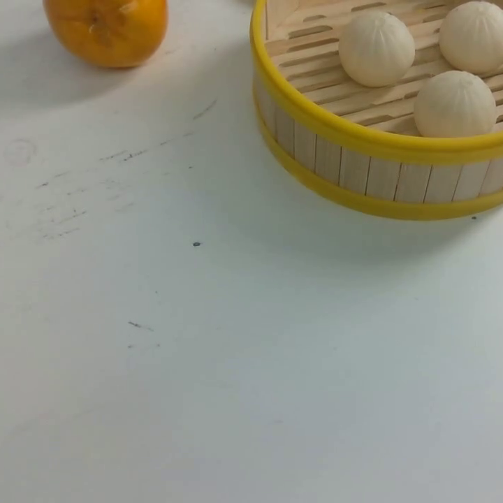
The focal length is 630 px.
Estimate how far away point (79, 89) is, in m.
0.458
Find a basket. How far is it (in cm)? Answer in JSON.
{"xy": [416, 149], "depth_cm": 35.8}
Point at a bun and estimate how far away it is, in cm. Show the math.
Location: (453, 103)
Opposite edges: (414, 105), (494, 102)
Size in the image = √((494 - 414)² + (105 - 102)²) = 80 px
True size ≈ 5.0 cm
Distance from the camera = focal length · true size / size in the image = 630 · 5.0 / 80 = 39.4 cm
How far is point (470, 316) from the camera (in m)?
0.373
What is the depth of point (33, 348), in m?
0.342
